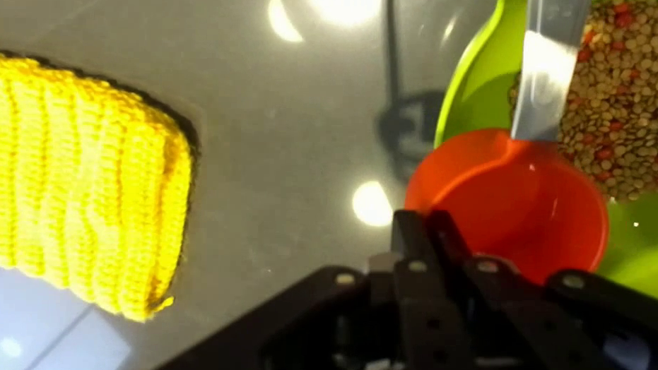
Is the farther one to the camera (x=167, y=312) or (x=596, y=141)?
(x=167, y=312)

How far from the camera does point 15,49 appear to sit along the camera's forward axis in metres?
0.362

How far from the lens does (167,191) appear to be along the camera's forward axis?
36.3 cm

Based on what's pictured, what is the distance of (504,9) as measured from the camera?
0.206 m

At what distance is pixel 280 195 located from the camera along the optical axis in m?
0.361

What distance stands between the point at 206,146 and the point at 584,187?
25.7 centimetres

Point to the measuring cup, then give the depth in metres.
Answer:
(509, 207), 0.179 metres

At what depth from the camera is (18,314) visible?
462 millimetres

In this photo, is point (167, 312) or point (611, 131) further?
point (167, 312)

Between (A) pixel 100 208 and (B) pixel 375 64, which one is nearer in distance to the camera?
(B) pixel 375 64

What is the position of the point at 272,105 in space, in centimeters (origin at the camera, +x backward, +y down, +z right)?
(-33.7, -5.2, -3.7)

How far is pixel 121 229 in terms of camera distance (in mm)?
375

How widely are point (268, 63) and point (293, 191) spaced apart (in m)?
0.087

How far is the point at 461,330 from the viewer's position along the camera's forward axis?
0.095 meters

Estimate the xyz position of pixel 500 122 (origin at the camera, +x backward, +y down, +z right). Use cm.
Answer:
(-29.4, -3.5, 9.7)

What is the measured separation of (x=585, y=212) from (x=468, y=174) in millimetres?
39

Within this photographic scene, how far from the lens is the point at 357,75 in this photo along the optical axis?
31.8 cm

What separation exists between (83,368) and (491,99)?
0.422 metres
